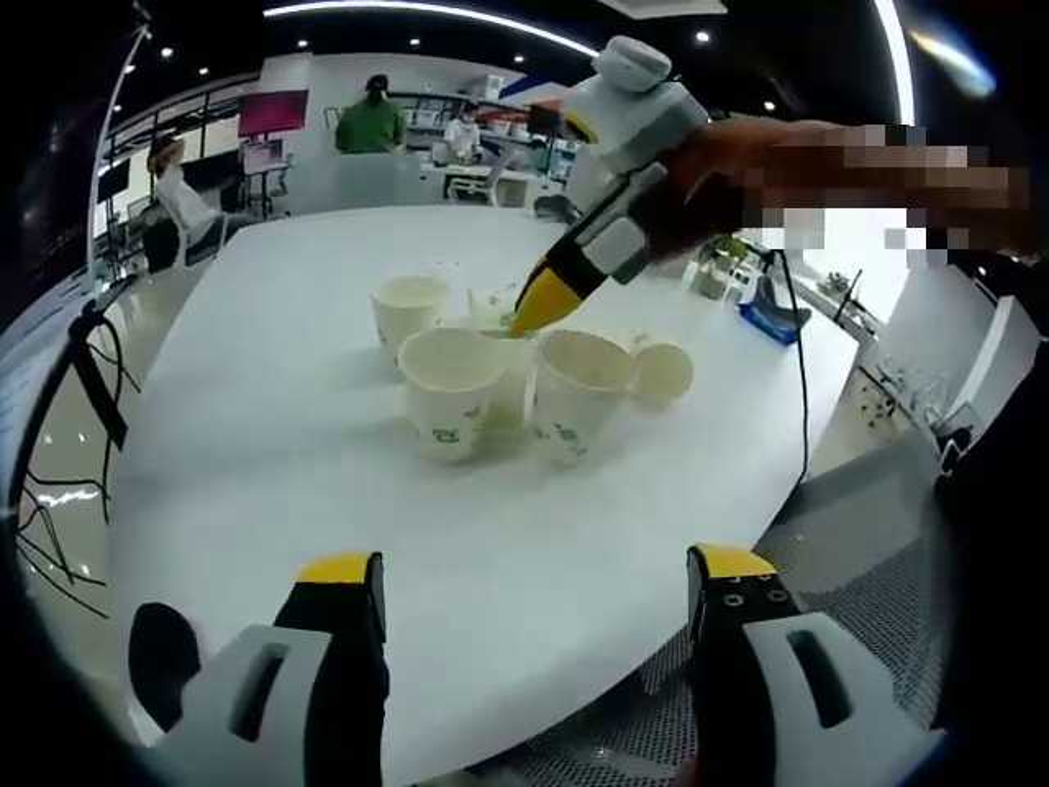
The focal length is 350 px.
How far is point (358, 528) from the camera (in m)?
0.20
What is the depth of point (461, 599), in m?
0.18
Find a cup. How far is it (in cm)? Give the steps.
Position in the image: (449, 364)
Edges: (451, 328), (451, 461)
Size in pixels = 461 - 328 = 133 px
Physical size ~ 9.8 cm
Distance = focal length * physical size / size in pixels = 350 * 9.8 / 133 = 25.8 cm
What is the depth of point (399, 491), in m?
0.23
